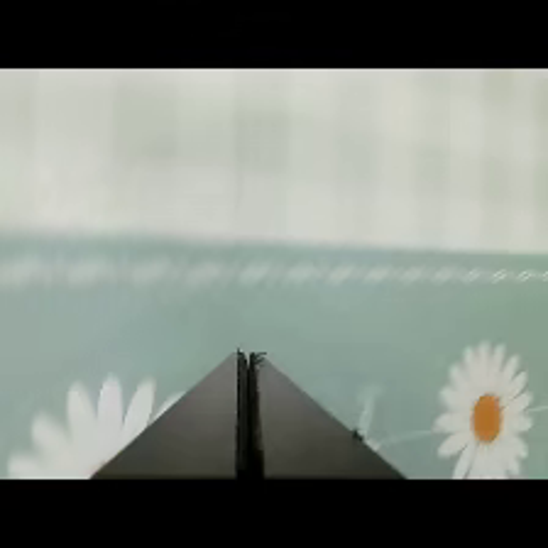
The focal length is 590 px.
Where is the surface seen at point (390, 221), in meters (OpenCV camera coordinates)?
(0.097, -0.045, 0.426)

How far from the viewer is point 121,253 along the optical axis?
32.1 centimetres

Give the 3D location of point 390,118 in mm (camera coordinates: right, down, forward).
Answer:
(97, -119, 425)

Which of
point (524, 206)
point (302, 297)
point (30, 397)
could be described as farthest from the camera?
point (524, 206)

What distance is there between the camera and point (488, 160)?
483 mm

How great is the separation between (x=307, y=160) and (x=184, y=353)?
0.491ft

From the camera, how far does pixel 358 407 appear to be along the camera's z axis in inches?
16.00

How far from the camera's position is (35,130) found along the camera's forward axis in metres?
0.295

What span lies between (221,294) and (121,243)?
0.068 meters

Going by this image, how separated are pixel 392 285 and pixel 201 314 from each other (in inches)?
6.07

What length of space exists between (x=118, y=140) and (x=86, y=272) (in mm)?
74

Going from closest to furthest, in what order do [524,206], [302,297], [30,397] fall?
[30,397]
[302,297]
[524,206]

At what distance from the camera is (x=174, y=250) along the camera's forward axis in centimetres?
33.8

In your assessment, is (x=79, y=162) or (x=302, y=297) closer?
(x=79, y=162)

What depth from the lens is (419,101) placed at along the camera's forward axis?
1.449 ft

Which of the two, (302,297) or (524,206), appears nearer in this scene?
(302,297)

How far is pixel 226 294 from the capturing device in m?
0.355

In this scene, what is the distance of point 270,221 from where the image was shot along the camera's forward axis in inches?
14.65

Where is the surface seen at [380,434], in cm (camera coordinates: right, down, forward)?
(8.8, 10.7, 41.6)

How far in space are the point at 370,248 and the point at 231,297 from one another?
11.8 cm

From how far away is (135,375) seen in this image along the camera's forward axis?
1.068 feet

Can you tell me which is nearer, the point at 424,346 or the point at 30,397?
the point at 30,397

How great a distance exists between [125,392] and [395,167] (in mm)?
248
